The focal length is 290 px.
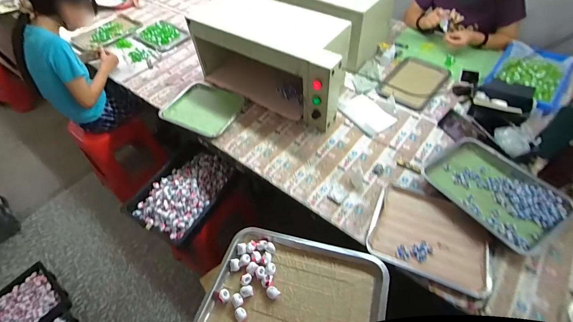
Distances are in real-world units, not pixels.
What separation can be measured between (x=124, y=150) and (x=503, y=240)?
6.248 ft

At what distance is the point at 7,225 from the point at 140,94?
1111 mm

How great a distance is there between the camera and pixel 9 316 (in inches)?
50.10

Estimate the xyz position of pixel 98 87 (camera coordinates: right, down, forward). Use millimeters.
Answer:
(-846, -329, 1312)

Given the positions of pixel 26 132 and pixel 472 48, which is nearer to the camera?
pixel 472 48

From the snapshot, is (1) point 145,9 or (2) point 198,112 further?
(1) point 145,9

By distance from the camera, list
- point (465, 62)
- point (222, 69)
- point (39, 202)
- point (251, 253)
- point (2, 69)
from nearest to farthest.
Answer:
point (251, 253) < point (465, 62) < point (222, 69) < point (39, 202) < point (2, 69)

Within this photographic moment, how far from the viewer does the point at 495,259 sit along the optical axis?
28.32 inches

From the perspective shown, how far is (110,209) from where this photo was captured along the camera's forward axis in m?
1.643

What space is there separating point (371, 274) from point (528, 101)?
0.732m

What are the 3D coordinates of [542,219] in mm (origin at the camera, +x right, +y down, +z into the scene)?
(658, 150, 751)

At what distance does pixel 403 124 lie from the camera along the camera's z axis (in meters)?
1.021

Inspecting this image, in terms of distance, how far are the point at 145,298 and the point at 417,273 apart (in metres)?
1.227

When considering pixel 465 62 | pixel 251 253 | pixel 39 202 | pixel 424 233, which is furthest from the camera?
pixel 39 202

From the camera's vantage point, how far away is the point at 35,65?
113.0cm

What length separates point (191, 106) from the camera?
1177mm

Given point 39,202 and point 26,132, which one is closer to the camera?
point 39,202

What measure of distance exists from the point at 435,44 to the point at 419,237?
814mm

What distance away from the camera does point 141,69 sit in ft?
4.453

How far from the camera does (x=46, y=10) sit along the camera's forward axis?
111.0cm

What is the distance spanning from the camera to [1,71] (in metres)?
1.927

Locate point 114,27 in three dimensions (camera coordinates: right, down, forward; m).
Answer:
(-0.919, -0.716, 1.563)

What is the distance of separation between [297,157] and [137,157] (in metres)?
1.321
